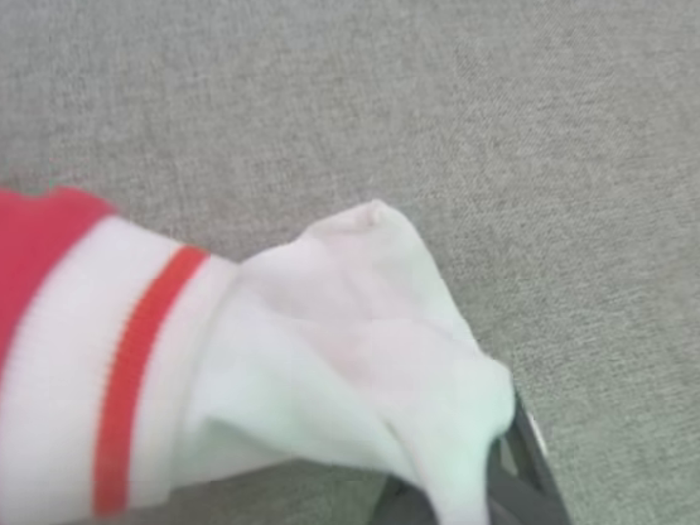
Q1. what depth is the spot at 575,284 at
In millimetres, please.
A1. 141 mm.

Q2. Give me the depth of the spot at 322,520. In millimetres, please.
A2. 122 mm.

Q3. How far away from the viewer does the spot at 326,20 sit, in millimetres?
A3. 181 mm.

Q4. Of the two, the spot at 490,91 and the spot at 583,356, which is closest to the camera?
A4. The spot at 583,356.

Q5. Could you estimate how far the spot at 240,37 is from the camera, in millimetres?
A5. 178 mm.

Q6. Quick check: how far is the spot at 642,63 from the spot at 322,520, in millimetres?
A6. 154 mm.

Q7. I want to know how far the spot at 642,63 is from the camera. In millimetres, please.
A7. 177 mm.

